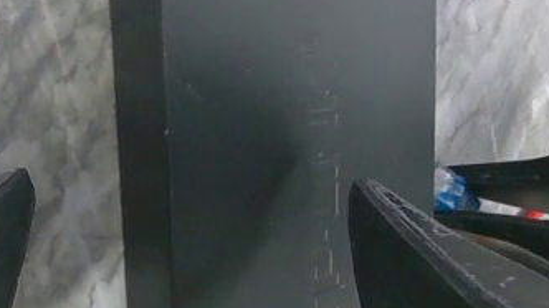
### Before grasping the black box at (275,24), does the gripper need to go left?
no

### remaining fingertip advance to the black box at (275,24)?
Roughly 0.040 m ahead of the tips.

